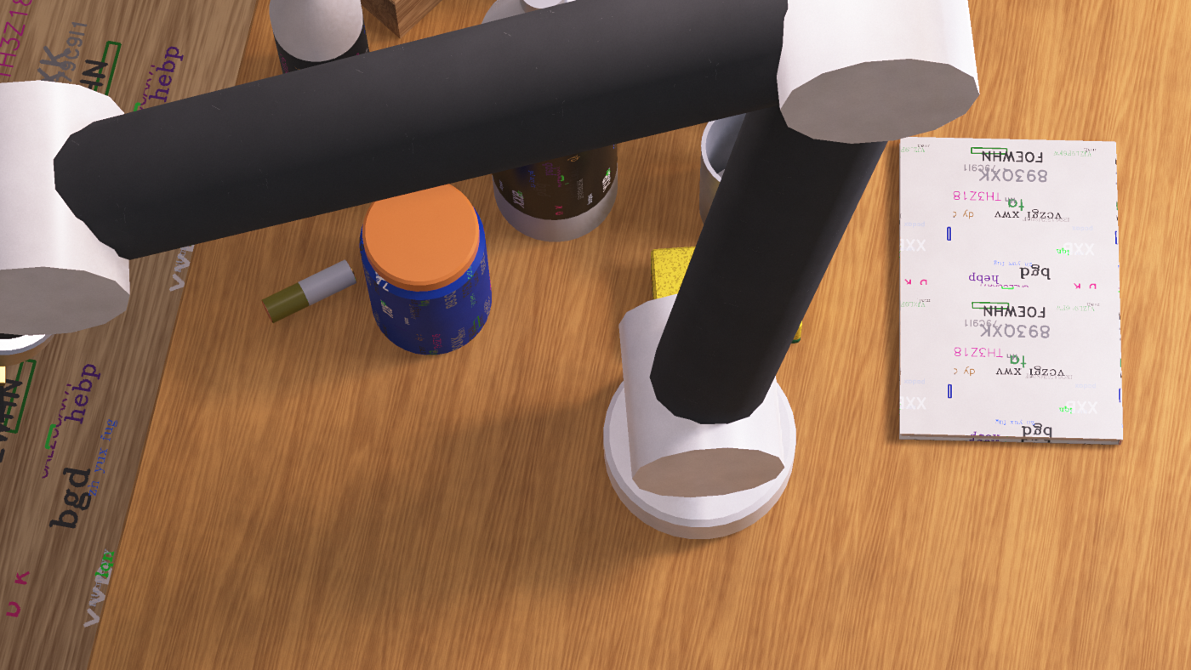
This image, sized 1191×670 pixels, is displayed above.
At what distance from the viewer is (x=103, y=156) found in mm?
1820

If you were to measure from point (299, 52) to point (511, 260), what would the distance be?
0.21m

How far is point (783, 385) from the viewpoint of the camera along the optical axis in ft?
7.82

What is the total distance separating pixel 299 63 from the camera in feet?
7.75

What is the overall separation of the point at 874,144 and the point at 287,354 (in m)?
0.69

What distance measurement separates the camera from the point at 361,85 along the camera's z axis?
1780mm

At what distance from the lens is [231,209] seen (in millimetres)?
1809

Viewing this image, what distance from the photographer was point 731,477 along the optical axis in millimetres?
2257

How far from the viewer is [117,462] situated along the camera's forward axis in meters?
3.04

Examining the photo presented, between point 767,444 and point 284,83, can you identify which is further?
point 767,444

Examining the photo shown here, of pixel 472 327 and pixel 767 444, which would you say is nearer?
pixel 767 444

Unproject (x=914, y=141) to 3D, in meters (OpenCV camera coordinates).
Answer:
(0.225, -0.136, 2.435)

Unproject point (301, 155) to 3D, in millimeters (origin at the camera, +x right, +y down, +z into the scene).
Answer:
(-152, -93, 1787)

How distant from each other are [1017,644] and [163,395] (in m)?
0.61

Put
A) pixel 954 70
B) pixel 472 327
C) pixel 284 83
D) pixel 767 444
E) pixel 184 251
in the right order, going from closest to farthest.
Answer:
pixel 954 70
pixel 284 83
pixel 767 444
pixel 472 327
pixel 184 251

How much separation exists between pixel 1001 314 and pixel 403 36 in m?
0.47

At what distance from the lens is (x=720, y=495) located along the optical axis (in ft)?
7.52
